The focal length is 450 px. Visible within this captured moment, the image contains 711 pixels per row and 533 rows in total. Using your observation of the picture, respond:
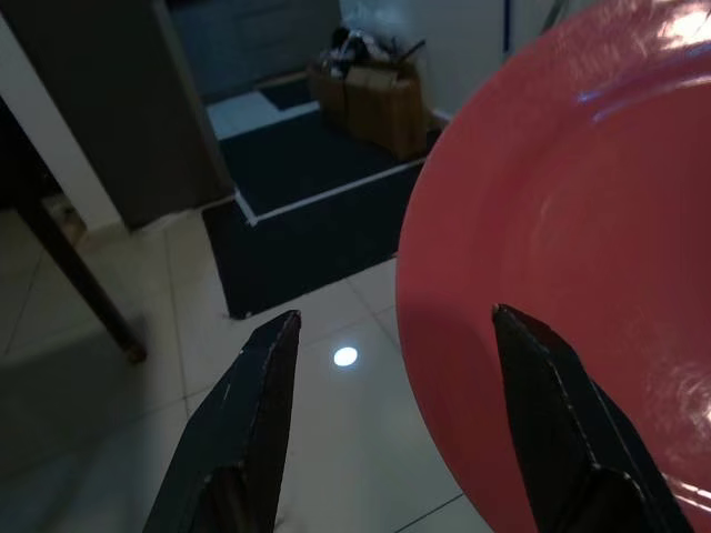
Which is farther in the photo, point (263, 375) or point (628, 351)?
point (628, 351)

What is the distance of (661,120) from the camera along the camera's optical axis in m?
0.146

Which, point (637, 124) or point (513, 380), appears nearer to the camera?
point (513, 380)

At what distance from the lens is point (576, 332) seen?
132mm

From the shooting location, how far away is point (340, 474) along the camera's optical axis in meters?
0.900

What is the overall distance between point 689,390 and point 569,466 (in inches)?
2.83

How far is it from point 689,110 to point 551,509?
0.453 ft

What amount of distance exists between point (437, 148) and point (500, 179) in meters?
0.024

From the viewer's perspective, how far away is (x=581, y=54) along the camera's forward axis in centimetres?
14.9

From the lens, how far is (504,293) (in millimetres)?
140

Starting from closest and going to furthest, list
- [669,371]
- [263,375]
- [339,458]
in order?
[263,375] → [669,371] → [339,458]

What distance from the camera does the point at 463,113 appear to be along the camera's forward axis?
153 millimetres

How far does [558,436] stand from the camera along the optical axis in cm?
7.7

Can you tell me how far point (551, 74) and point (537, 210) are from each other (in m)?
0.046

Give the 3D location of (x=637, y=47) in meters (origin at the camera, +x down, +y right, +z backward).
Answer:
(-0.071, 0.091, -0.146)

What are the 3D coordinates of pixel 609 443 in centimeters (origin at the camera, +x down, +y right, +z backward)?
(2.8, 3.9, -6.9)

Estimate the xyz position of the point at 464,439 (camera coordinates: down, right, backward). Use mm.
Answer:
(46, 28, -117)

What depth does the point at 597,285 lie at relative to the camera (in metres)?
0.136

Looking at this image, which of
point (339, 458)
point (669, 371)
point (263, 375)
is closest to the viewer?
point (263, 375)

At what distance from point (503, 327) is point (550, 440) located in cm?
2.9

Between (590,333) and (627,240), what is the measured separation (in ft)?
0.107

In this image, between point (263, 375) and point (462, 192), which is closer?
point (263, 375)

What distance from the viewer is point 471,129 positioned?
0.151 meters
